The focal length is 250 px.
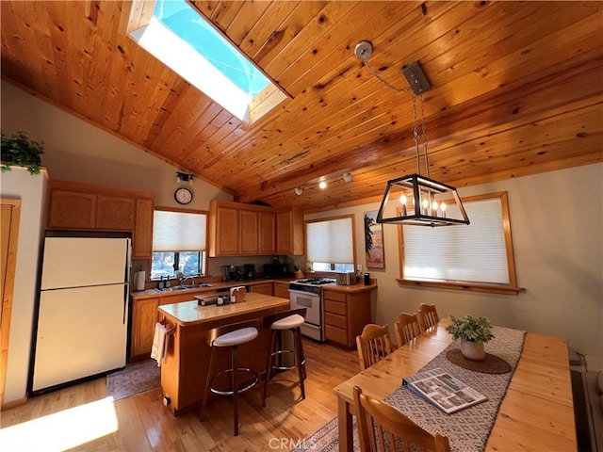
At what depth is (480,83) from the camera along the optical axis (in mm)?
1880

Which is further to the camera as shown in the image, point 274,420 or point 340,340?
point 340,340

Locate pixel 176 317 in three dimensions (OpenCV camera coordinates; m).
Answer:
(-1.08, 0.79, 2.13)

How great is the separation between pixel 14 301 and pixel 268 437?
2.80 m

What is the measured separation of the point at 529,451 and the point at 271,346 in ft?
6.46

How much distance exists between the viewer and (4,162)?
94.7 inches

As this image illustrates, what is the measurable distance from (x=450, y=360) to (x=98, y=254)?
3711 mm

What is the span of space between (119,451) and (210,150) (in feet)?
11.0

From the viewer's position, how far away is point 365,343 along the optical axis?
5.66ft

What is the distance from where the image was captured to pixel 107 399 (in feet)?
8.11

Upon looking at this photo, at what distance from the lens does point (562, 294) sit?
2457mm

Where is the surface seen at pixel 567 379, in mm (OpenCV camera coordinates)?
(1487, 856, 1374)

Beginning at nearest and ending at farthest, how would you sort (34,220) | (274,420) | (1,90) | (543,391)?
1. (543,391)
2. (274,420)
3. (34,220)
4. (1,90)

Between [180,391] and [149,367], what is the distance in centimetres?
133

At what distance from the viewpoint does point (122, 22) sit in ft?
6.96

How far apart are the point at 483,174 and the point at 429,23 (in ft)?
6.79

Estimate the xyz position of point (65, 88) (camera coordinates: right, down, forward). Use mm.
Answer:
(-2968, -1736, 3092)

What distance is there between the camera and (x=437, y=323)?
2463 millimetres

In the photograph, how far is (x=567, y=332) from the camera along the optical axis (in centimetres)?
243

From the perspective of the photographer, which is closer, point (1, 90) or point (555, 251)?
point (555, 251)

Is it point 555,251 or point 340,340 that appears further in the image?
point 340,340

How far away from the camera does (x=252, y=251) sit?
15.9 feet

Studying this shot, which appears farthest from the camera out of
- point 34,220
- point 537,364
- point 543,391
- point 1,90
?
point 1,90
